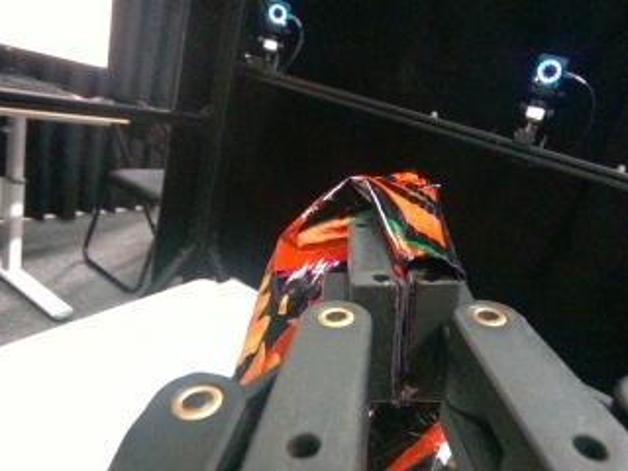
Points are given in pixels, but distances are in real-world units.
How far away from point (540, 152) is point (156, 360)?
1.039 metres

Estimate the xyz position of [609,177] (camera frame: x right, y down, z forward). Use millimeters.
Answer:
(749, -147, 1020)

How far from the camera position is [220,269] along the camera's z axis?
1702 mm

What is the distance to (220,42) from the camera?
145.7 centimetres

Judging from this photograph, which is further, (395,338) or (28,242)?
(28,242)

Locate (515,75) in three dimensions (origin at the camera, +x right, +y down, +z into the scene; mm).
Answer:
(566, -450, 1153)

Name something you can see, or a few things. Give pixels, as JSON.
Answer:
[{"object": "chip bag", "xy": [393, 209]}]

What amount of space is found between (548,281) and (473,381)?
4.286 ft

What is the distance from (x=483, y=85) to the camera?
1.196 metres

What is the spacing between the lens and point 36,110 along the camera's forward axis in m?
1.098

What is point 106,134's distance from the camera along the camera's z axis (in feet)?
7.632

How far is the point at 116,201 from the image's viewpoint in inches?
101.20

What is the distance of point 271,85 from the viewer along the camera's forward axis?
1.479 m

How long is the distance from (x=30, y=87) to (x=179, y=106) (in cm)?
43.9

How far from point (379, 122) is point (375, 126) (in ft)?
0.059

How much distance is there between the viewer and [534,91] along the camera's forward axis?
3.587 feet

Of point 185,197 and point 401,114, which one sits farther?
point 185,197

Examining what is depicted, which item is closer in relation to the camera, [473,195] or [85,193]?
[473,195]
